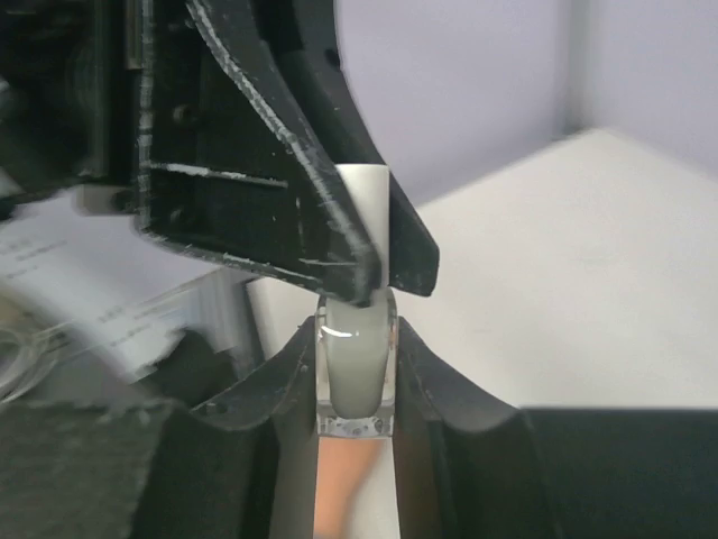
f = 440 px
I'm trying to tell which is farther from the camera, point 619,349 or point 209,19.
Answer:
point 619,349
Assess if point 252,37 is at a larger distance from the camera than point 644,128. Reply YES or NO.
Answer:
NO
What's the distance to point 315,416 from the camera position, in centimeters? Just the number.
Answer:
11.3
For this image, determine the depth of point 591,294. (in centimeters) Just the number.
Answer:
56.4
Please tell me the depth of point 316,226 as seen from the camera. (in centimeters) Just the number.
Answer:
10.8
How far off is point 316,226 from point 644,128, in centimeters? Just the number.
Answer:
76.3
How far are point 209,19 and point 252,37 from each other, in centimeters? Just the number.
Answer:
1.1
